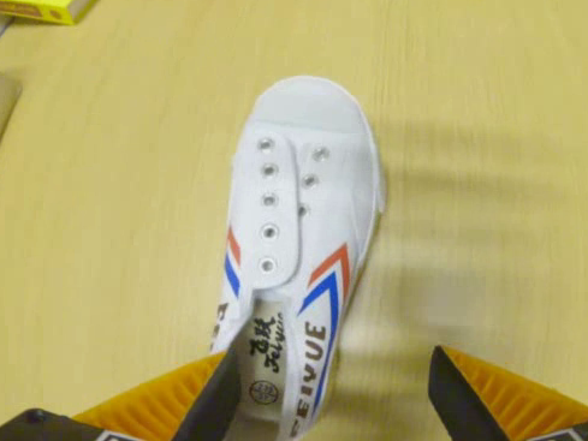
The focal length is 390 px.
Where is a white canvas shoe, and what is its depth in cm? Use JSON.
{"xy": [308, 183], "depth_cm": 20.0}
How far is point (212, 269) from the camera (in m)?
0.226
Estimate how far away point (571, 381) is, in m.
0.178
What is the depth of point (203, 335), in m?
0.210
